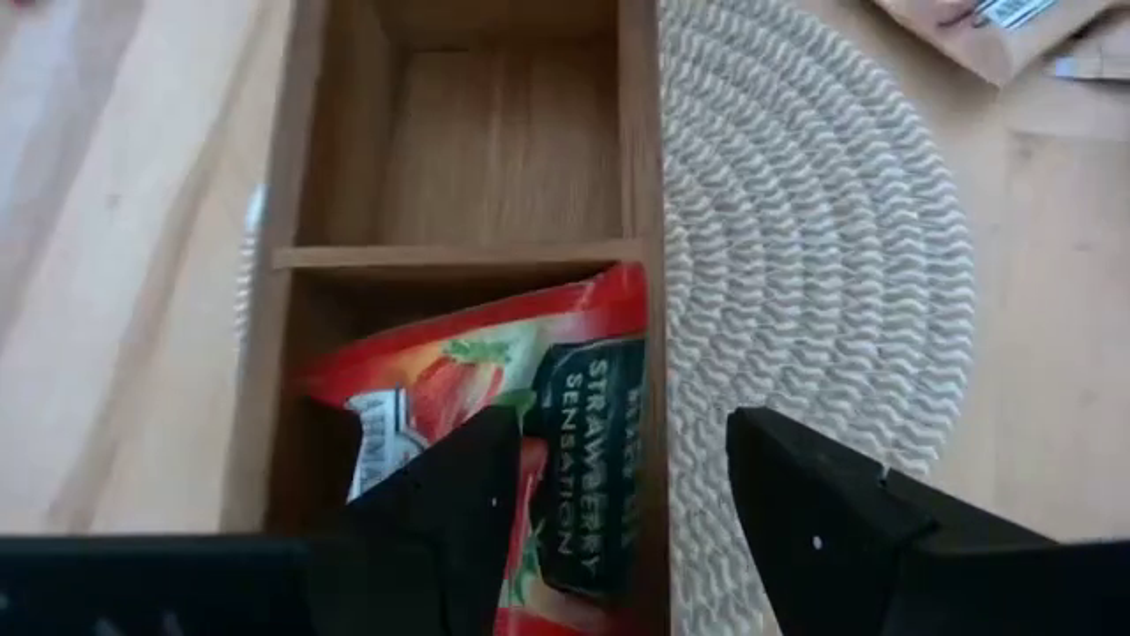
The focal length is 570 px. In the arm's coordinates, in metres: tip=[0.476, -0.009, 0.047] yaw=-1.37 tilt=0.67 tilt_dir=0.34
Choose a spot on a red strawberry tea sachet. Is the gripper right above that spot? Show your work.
Red strawberry tea sachet: at (539, 352)
Going straight down, the gripper lands at: (623, 417)
Offset right in the image ≈ -0.015 m
Offset up in the image ≈ 0.010 m
Image right, in the arm's axes = (cos(yaw), sin(yaw)) = (cos(-1.37), sin(-1.37)) = (0.199, -0.980)
Image up, in the arm's axes = (-sin(yaw), cos(yaw)) = (0.980, 0.199)
Move = offset right × image right + offset up × image up = -0.015 × (0.199, -0.980) + 0.010 × (0.980, 0.199) = (0.007, 0.017) m
New position = tip + move = (0.476, -0.009) + (0.007, 0.017) = (0.483, 0.008) m
Length of the move = √(0.007² + 0.017²) = 0.018 m
Lined up (within 0.02 m)? 0.018 < 0.02, so yes
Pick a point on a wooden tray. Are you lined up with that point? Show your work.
Wooden tray: at (465, 191)
Going straight down, the gripper lands at: (623, 417)
Offset right in the image ≈ -0.041 m
Offset up in the image ≈ 0.063 m
Image right, in the arm's axes = (cos(yaw), sin(yaw)) = (cos(-1.37), sin(-1.37)) = (0.199, -0.980)
Image up, in the arm's axes = (-sin(yaw), cos(yaw)) = (0.980, 0.199)
Move = offset right × image right + offset up × image up = -0.041 × (0.199, -0.980) + 0.063 × (0.980, 0.199) = (0.054, 0.053) m
New position = tip + move = (0.476, -0.009) + (0.054, 0.053) = (0.530, 0.044) m
Length of the move = √(0.054² + 0.053²) = 0.076 m
Lined up (within 0.02 m)? 0.076 ≥ 0.02, so no
